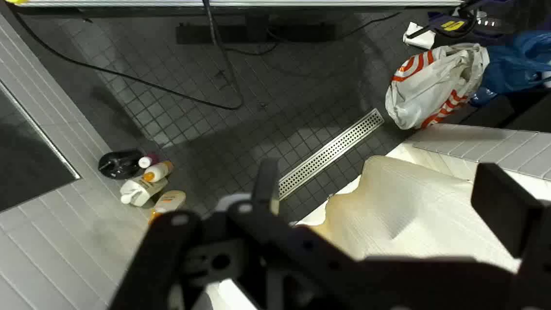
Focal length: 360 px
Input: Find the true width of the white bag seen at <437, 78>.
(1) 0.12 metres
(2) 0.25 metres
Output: 2
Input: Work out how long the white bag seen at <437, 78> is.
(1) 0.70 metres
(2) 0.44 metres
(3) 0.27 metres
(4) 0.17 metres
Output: 2
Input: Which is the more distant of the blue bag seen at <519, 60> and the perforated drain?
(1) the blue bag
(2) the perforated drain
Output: 2
